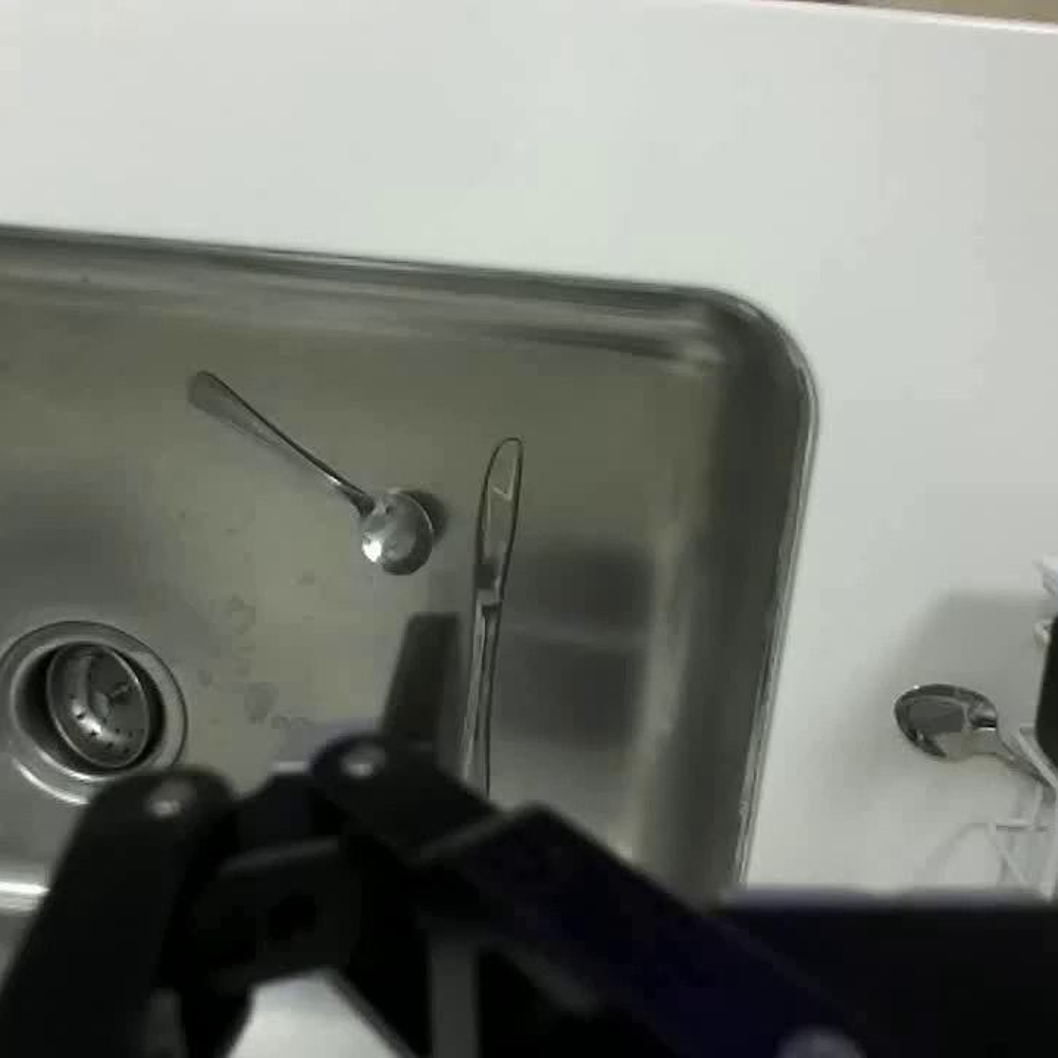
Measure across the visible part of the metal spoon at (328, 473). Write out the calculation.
Real size ≈ 14.4 cm
Opposite edges: (221, 379), (425, 558)
Size in the image = √((425 − 221)² + (558 − 379)²) = 271 px
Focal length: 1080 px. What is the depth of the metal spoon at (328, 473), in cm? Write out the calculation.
Distance from the camera = focal length × real size ÷ size in the image = 1080 × 14.4 ÷ 271 = 57.4 cm
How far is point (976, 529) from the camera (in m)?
0.435
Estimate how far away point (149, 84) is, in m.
0.398
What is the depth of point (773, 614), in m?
0.472
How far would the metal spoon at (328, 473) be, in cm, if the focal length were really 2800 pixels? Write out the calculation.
Distance from the camera = focal length × real size ÷ size in the image = 2800 × 14.4 ÷ 271 = 148.8 cm
